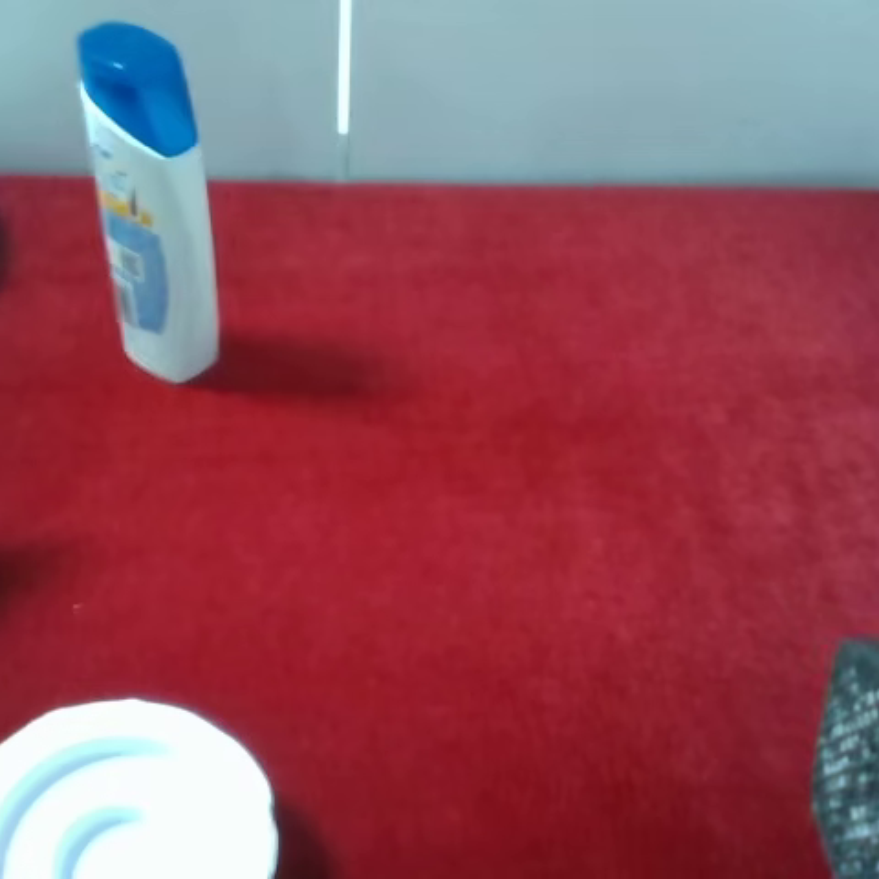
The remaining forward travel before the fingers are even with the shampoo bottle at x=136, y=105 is 35.5 centimeters.
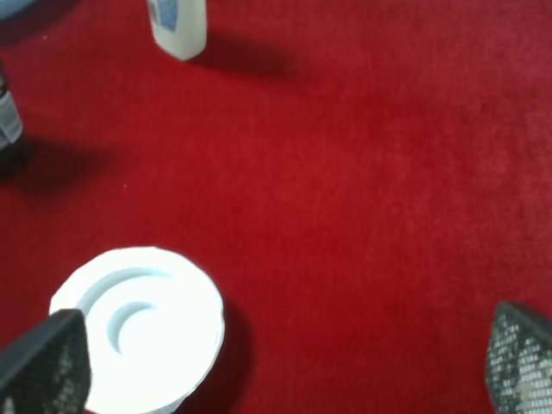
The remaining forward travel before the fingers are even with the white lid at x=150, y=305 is 18.9 centimeters.
